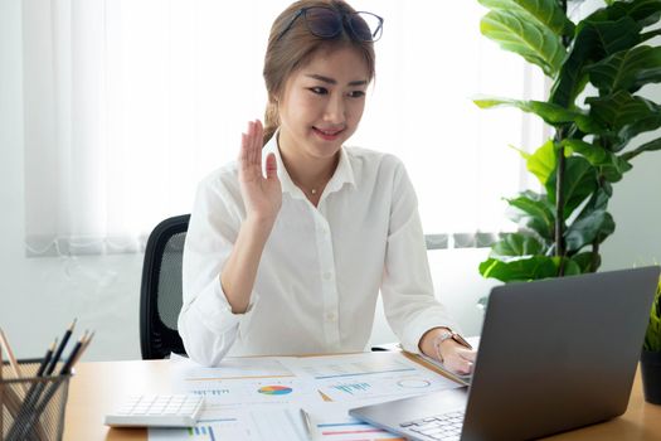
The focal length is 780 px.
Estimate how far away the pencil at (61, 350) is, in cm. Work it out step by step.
Edge pixels: (75, 318), (47, 375)
Physical size across the view ~ 6.8 cm
Apparent size = sqrt((75 - 47)**2 + (375 - 318)**2) = 64 px
Distance = focal length * physical size / apparent size = 780 * 6.8 / 64 = 82.9 cm
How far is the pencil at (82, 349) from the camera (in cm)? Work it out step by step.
Edge pixels: (93, 331), (70, 368)
Physical size across the view ~ 4.5 cm
Apparent size = sqrt((93 - 70)**2 + (368 - 331)**2) = 44 px
Distance = focal length * physical size / apparent size = 780 * 4.5 / 44 = 79.8 cm
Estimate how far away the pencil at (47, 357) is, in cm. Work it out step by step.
Edge pixels: (58, 338), (38, 377)
Physical size across the view ~ 4.7 cm
Apparent size = sqrt((58 - 38)**2 + (377 - 338)**2) = 44 px
Distance = focal length * physical size / apparent size = 780 * 4.7 / 44 = 83.3 cm
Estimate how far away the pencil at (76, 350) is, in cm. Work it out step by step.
Edge pixels: (89, 331), (63, 375)
Physical size across the view ~ 5.3 cm
Apparent size = sqrt((89 - 63)**2 + (375 - 331)**2) = 51 px
Distance = focal length * physical size / apparent size = 780 * 5.3 / 51 = 81.1 cm
